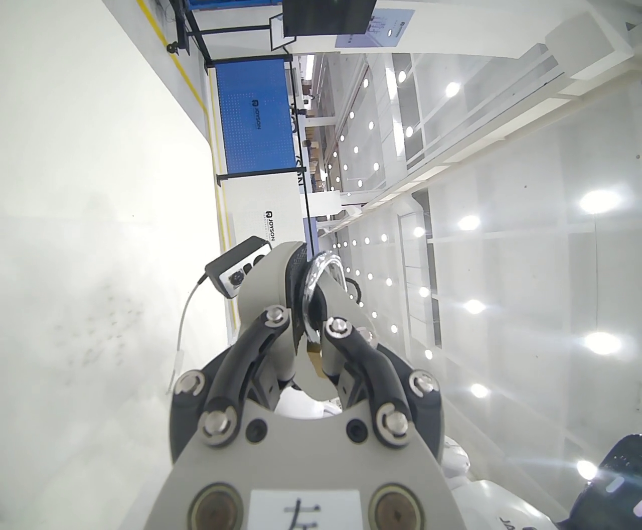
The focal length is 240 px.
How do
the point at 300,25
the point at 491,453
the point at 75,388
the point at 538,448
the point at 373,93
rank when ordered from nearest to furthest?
the point at 75,388 → the point at 300,25 → the point at 538,448 → the point at 491,453 → the point at 373,93

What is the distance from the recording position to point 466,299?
6234 millimetres

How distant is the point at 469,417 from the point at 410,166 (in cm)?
720.9

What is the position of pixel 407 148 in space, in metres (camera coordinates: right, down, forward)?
(2.748, -3.371, 6.757)

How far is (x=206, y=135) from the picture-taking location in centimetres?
279.7

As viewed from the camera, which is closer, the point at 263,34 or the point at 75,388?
the point at 75,388

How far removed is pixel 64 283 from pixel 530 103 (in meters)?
6.548

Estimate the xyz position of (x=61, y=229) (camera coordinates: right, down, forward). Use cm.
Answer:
(-22.3, -3.2, 20.0)

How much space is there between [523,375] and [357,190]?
6687 mm

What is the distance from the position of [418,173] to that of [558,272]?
151.03 inches

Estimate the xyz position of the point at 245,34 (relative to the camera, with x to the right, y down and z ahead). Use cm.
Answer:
(-76.1, -265.4, 259.3)

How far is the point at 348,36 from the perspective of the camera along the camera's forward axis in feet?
9.012

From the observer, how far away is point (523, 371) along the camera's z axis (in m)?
5.045

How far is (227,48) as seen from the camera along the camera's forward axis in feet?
9.018

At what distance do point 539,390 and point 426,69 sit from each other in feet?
26.637

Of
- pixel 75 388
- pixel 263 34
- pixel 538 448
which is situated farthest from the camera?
pixel 538 448

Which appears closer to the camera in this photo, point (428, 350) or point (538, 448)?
point (538, 448)

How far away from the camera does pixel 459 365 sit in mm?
6522

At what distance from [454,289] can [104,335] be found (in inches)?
299.00

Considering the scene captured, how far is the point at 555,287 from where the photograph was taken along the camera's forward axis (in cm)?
442.1

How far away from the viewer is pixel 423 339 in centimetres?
753.0

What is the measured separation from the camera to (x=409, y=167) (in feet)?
22.565

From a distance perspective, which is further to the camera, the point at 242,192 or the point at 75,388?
the point at 242,192
